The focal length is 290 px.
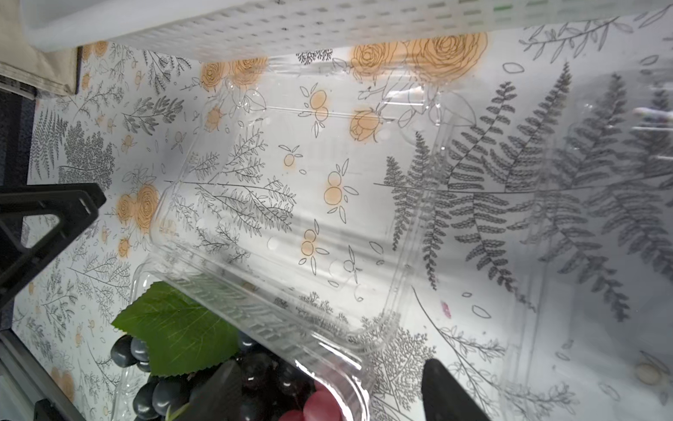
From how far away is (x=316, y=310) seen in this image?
0.604ft

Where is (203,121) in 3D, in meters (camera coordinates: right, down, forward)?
(-0.114, -0.071, 0.244)

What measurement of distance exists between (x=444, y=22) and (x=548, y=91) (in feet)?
0.18

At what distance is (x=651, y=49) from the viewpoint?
118mm

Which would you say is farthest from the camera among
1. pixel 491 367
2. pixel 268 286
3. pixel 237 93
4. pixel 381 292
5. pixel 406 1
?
pixel 237 93

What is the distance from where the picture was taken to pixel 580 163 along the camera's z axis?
4.98 inches

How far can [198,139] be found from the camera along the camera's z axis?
0.808ft

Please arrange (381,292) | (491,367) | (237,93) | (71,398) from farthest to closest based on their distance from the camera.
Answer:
(71,398)
(237,93)
(381,292)
(491,367)

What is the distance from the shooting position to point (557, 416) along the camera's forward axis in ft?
0.41

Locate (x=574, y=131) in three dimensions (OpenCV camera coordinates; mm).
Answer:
(102, -32, 128)

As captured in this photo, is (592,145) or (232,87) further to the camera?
(232,87)

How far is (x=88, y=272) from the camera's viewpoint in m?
0.33

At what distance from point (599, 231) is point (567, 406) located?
0.07 meters

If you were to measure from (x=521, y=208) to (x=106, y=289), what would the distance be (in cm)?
39.5

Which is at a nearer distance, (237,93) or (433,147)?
(433,147)

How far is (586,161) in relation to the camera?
0.13 metres

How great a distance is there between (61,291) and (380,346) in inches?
17.31

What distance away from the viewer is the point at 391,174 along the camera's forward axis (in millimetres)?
165

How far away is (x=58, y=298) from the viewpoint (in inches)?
14.63

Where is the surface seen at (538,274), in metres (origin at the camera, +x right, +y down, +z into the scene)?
(0.090, 0.027, 0.132)

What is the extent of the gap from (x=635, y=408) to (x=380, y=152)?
148 millimetres

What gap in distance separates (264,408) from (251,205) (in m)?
0.12

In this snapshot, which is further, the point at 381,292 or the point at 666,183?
the point at 381,292
